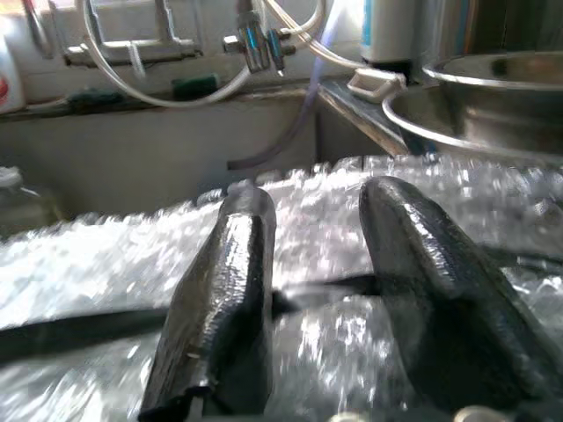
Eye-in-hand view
Q1. Between point (283,294) and point (65,17), how much farther out is the latter, in inches? Just the number.
A1. 16.2

Q2. How far from the camera would you say point (457,107) is, in inches? Just the number.
A2. 7.6

Q3. How much farther from the viewer is point (308,120) than point (340,271), in inches? Just the number.
A3. 17.2

